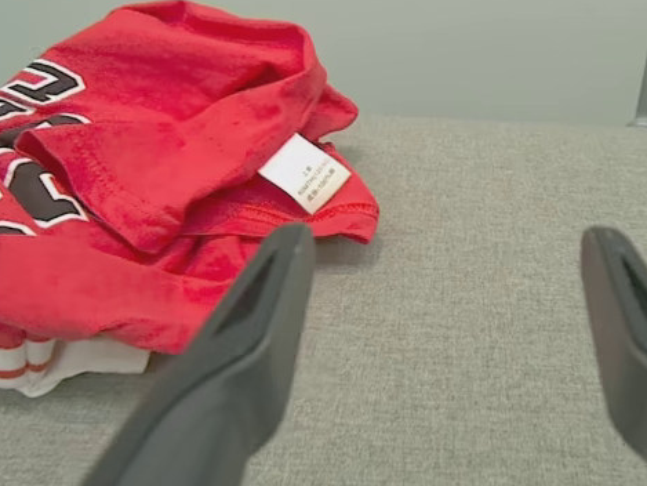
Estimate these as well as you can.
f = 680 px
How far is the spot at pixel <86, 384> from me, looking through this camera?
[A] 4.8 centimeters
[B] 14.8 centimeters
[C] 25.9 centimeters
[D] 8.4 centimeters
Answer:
[C] 25.9 centimeters
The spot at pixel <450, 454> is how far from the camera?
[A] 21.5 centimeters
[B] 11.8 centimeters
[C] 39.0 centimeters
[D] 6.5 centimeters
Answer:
[A] 21.5 centimeters
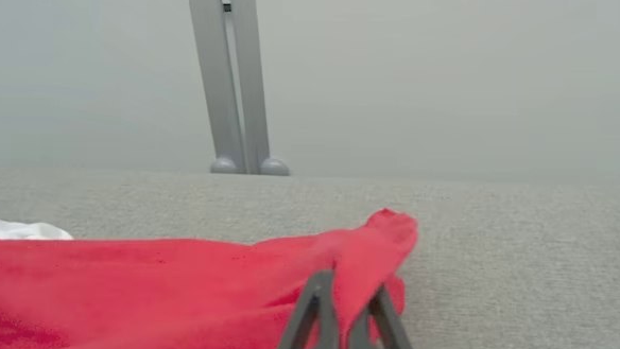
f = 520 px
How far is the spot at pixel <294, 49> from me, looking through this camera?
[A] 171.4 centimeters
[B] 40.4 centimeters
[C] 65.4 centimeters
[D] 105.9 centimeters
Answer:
[C] 65.4 centimeters
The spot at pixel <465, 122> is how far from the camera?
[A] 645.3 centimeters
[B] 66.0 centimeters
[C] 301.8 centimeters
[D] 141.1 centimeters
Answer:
[B] 66.0 centimeters
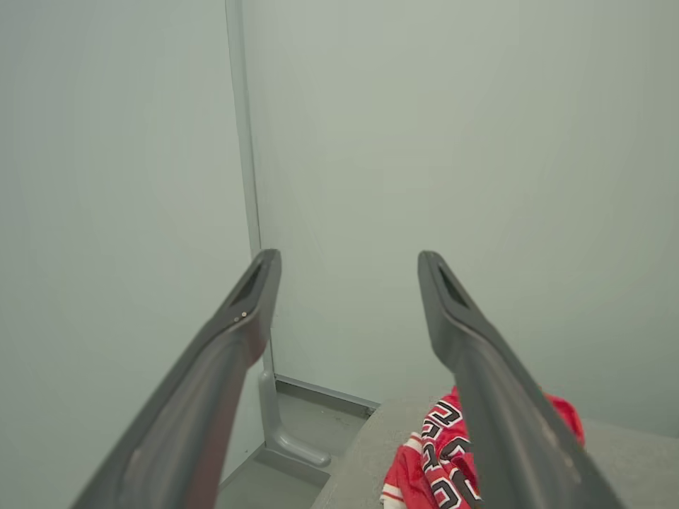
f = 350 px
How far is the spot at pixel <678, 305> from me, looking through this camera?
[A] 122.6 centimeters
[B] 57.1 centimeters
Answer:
[B] 57.1 centimeters
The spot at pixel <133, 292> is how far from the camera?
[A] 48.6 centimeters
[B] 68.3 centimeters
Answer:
[A] 48.6 centimeters
